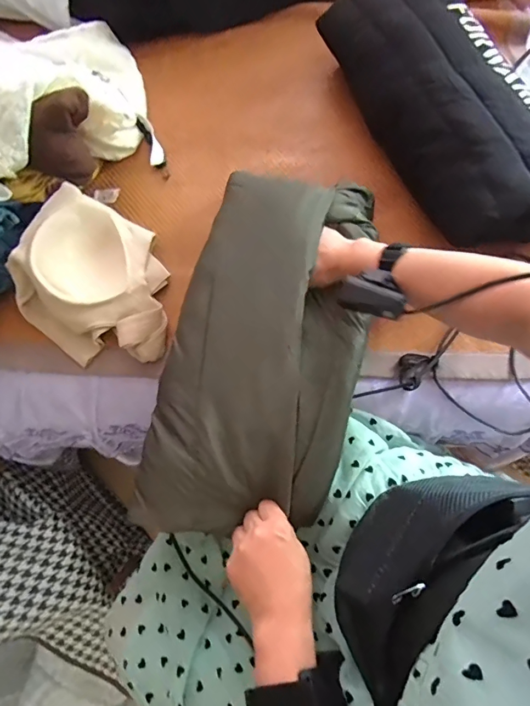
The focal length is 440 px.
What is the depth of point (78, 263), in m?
0.57
